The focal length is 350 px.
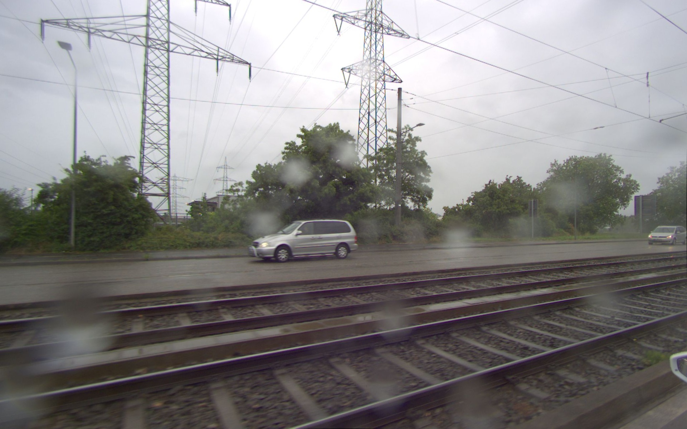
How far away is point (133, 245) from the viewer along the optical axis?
58.7 feet

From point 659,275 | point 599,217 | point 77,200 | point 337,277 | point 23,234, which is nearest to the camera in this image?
point 337,277

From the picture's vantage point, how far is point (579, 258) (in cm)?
1459

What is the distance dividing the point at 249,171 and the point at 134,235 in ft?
25.8

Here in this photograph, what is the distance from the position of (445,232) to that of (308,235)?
17.1m

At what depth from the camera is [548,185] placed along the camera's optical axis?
7386 cm

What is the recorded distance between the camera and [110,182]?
17.4m

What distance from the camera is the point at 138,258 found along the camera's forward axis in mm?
15119

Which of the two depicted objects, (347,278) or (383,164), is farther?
(383,164)

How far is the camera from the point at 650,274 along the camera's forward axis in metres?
10.3

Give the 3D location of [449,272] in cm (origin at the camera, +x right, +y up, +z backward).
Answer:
(308, -160, -1054)

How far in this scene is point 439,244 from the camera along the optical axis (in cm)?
2441

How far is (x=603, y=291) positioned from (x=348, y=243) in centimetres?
1006

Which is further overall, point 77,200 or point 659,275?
point 77,200

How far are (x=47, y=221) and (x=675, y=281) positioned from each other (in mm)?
23895

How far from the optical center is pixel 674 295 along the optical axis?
7.95 meters

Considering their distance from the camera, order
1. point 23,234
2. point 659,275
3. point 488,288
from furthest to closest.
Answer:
point 23,234, point 659,275, point 488,288

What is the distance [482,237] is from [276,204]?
1894 cm

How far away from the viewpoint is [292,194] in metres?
22.0

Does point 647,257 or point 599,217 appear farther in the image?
point 599,217

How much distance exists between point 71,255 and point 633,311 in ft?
68.9

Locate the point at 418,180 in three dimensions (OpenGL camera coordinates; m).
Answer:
(6.29, 3.10, -30.54)

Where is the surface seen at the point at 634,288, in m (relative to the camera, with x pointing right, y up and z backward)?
(6.92, -1.65, -8.44)
